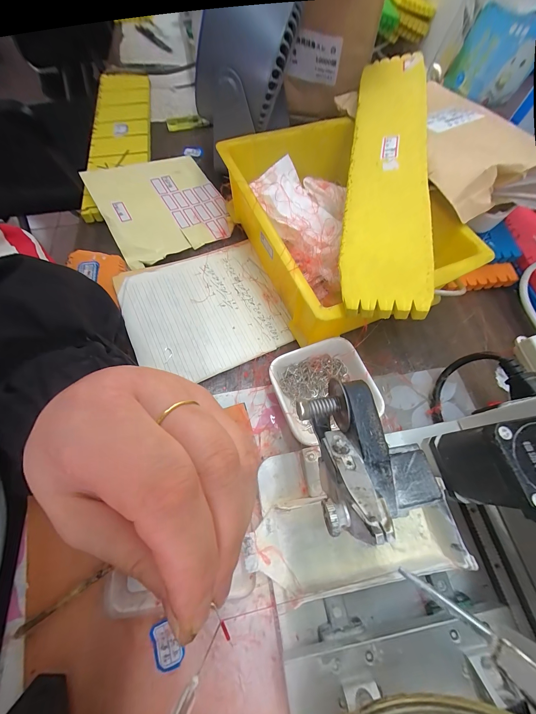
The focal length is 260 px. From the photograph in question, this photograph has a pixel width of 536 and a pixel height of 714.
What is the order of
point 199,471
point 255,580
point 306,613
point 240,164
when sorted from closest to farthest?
point 199,471 → point 306,613 → point 255,580 → point 240,164

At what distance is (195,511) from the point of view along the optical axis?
0.075 metres

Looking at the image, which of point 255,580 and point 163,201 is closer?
point 255,580

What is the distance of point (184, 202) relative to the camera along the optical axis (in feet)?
1.150

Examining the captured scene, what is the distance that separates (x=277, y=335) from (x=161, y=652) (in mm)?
256

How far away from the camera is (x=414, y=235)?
0.201 metres

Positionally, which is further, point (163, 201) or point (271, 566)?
point (163, 201)

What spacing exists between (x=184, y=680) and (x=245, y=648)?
0.140ft

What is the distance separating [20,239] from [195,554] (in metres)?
0.291

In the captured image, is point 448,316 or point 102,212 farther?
point 102,212

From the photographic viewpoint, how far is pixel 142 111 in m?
0.430

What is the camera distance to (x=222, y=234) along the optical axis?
33.2cm

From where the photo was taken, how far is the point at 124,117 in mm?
407

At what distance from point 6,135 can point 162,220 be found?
0.576m

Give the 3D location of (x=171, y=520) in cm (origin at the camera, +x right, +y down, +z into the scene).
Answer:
(-2.6, 4.4, 7.1)

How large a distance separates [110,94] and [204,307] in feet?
1.445

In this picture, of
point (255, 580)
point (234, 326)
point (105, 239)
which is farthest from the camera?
point (105, 239)

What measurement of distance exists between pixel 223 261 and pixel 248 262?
1.16 inches

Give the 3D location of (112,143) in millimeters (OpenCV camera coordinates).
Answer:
(-223, -307, 379)

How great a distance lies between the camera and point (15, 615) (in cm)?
18.7

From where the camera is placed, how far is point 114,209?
1.059ft

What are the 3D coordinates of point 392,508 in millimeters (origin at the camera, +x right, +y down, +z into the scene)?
(50, 61, 106)

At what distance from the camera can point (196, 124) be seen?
42.8cm
